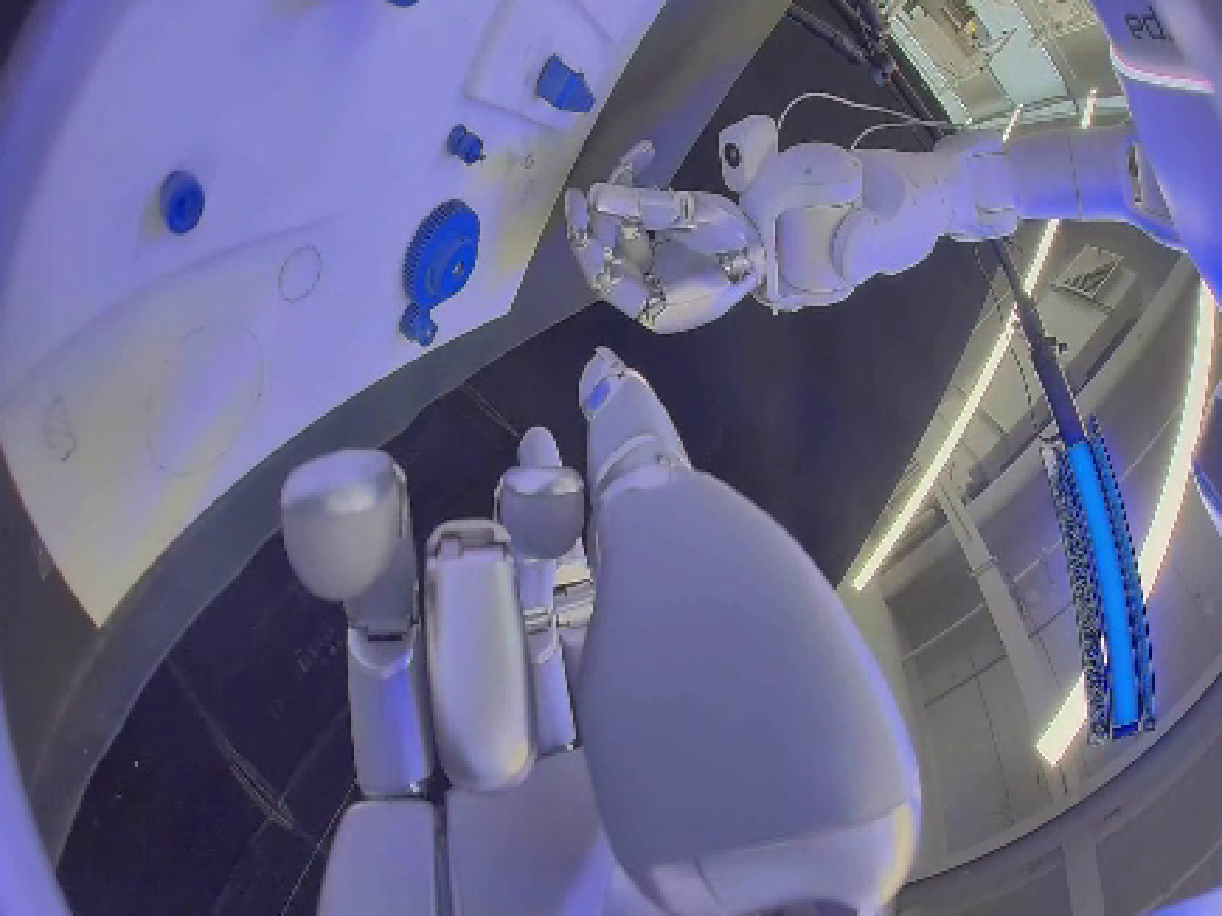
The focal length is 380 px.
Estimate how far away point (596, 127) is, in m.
0.278
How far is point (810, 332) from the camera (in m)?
1.037
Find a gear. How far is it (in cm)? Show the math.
Pixel: (436, 251)
Edge pixels: (417, 304), (466, 206)
Size in the image = √((466 - 417)² + (304 - 206)²) = 110 px
Actual size ≈ 5.8 cm
Depth = focal length · actual size / size in the image = 380 · 5.8 / 110 = 20.0 cm
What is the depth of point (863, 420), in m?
1.114
